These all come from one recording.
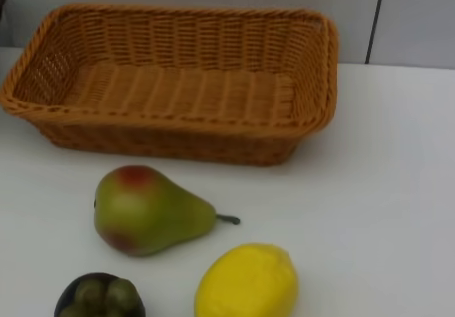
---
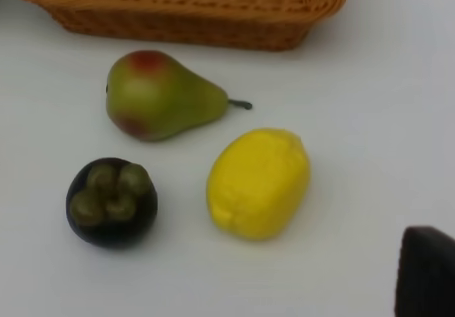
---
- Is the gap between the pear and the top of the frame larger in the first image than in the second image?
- yes
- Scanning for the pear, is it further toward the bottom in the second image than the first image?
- no
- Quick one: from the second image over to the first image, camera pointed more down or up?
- up
